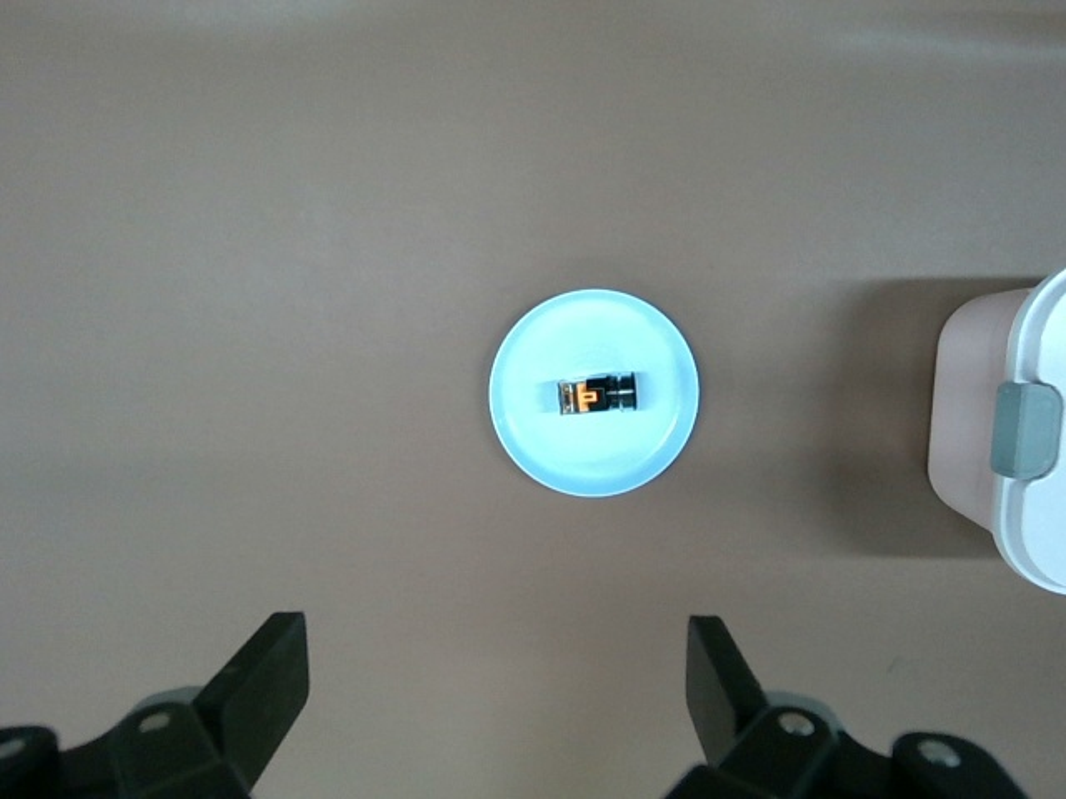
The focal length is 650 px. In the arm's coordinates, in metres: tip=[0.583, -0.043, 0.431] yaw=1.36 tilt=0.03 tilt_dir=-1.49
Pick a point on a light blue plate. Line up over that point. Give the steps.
Light blue plate: at (593, 332)
Where the gripper would land: (541, 428)
Error right in the image ≈ 0.049 m
Error up in the image ≈ 0.087 m
Image right, in the arm's axes = (cos(yaw), sin(yaw)) = (cos(1.36), sin(1.36)) = (0.209, 0.978)
Image up, in the arm's axes = (-sin(yaw), cos(yaw)) = (-0.978, 0.209)
Move = error right · image right + error up · image up = 0.049 · (0.209, 0.978) + 0.087 · (-0.978, 0.209) = (-0.075, 0.066) m
New position = tip + move = (0.583, -0.043) + (-0.075, 0.066) = (0.508, 0.023) m
Distance to move = √((-0.075)² + 0.066²) = 0.100 m
Lined up already (within 0.02 m)? 0.100 ≥ 0.02, so no
